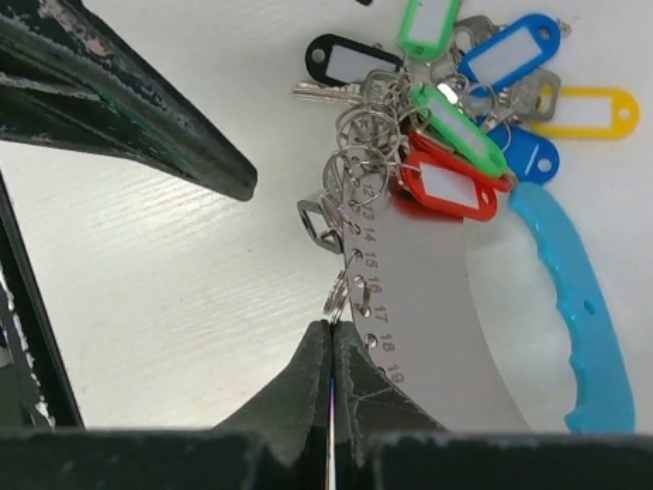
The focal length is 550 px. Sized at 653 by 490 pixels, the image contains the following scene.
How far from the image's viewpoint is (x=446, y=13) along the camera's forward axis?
24.6 cm

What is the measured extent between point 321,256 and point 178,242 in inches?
2.72

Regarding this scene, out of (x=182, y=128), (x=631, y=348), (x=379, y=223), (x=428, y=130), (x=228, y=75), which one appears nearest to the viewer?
(x=182, y=128)

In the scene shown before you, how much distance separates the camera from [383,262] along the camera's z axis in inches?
6.71

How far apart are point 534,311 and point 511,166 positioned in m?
0.07

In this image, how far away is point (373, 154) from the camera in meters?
0.19

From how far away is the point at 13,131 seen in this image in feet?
0.40

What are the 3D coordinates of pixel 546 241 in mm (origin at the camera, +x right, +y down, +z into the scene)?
(94, -1, 233)

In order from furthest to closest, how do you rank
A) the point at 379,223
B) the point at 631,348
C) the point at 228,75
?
the point at 228,75, the point at 631,348, the point at 379,223

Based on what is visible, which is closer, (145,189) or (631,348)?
(631,348)

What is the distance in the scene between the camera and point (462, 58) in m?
0.24

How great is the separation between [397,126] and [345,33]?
0.08m

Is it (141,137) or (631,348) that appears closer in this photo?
(141,137)

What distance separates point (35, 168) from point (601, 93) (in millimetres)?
266

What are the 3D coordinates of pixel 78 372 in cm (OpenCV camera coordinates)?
(-12.1, 6.2, 26.8)

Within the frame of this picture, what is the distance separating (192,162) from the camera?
110 mm

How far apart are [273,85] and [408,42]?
0.210 ft

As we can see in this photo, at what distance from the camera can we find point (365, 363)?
0.354 feet

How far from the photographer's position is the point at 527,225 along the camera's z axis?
0.24 m

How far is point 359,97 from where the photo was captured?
0.25 m

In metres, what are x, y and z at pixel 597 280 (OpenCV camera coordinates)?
(0.117, 0.016, 0.233)

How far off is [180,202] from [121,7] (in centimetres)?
9.8

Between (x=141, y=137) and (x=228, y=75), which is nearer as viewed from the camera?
(x=141, y=137)
